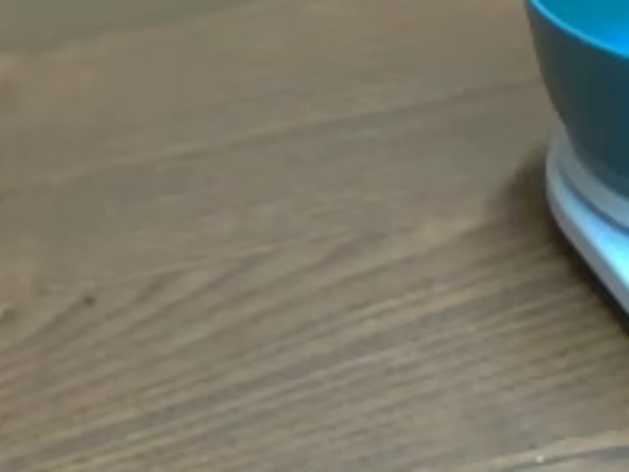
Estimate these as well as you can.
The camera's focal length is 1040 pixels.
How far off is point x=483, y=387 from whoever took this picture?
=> 0.337 m from the camera.
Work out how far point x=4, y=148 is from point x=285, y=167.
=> It's about 0.146 m.
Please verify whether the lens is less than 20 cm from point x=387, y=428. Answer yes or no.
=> no
